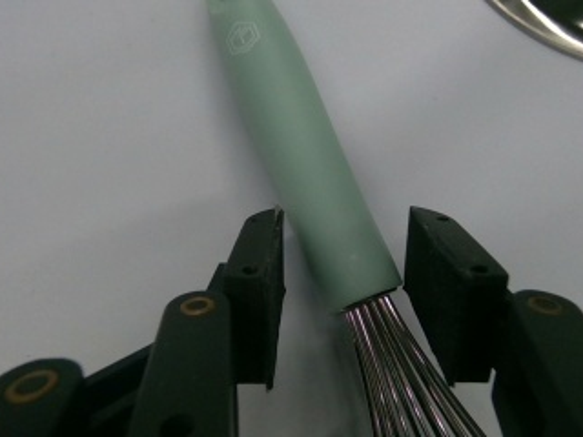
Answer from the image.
> Need the closer of the mint-green handle at (301, 137) and the point at (112, 48) to the camera.
1. the mint-green handle at (301, 137)
2. the point at (112, 48)
1
> Is the point at (190, 60) or is the point at (461, 337) the farther one from the camera?
1. the point at (461, 337)
2. the point at (190, 60)
2
> Work out which of the point at (572, 141) and the point at (472, 283) is closer to the camera.
1. the point at (472, 283)
2. the point at (572, 141)
1
> What's the distance from my viewpoint to the point at (259, 206)?
1. 3 inches
2. 20 inches
3. 10 inches
4. 5 inches
4
